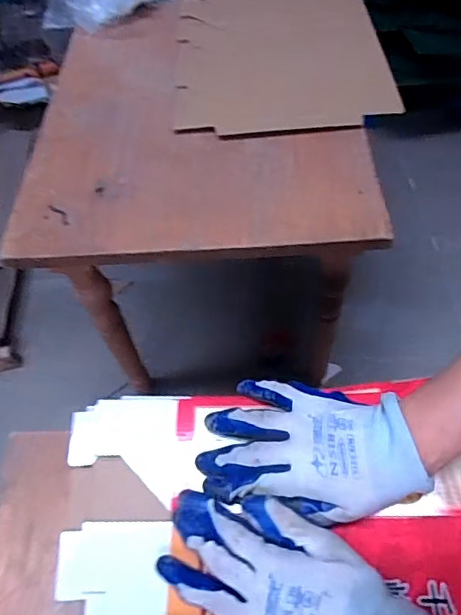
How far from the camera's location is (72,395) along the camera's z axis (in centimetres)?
154.8

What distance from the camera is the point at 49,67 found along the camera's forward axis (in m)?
1.936

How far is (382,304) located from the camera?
5.006 feet

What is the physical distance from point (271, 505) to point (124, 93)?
2.798 ft

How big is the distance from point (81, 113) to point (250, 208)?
0.427m

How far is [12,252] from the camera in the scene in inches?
28.93

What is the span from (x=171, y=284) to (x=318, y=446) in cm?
113.8

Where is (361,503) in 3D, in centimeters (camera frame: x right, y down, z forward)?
(9.8, 14.5, 36.7)

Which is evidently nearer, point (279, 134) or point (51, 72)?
point (279, 134)

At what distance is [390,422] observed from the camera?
388 millimetres

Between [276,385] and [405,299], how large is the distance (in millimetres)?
1231

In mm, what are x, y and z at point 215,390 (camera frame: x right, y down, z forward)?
(-41, 233, 1414)

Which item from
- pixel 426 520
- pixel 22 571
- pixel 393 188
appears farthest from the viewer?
pixel 393 188

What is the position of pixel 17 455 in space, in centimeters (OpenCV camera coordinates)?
(-24.0, 16.5, 56.7)

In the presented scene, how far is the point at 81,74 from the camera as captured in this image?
1.011 metres

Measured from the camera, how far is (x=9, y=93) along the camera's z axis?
193.8 centimetres

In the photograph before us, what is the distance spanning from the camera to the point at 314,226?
0.728 metres

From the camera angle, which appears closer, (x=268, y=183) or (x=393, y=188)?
(x=268, y=183)

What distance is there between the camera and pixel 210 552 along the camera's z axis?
369 mm

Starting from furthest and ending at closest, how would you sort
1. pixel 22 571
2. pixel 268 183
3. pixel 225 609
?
pixel 268 183
pixel 22 571
pixel 225 609

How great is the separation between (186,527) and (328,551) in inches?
4.34

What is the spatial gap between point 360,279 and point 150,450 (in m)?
1.249

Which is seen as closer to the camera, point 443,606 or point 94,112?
point 443,606
